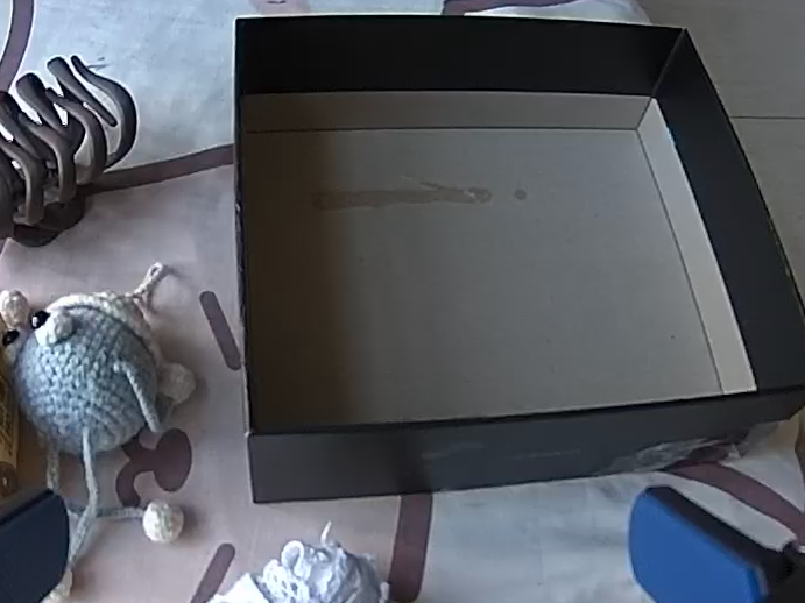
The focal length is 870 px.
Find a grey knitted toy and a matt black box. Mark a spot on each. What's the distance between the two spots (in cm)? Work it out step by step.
Grey knitted toy: at (89, 374), depth ≈ 28.0 cm
Matt black box: at (515, 257), depth ≈ 37.1 cm
Offset across the image ≈ 16.3 cm
Depth offset = 37.1 - 28.0 = 9.1 cm
Straight-line distance = √(offset across the image² + depth offset²) = √(16.3² + 9.1²) = 18.7 cm
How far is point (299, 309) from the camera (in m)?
0.348
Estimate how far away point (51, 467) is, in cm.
29.1
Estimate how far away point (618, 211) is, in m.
0.389
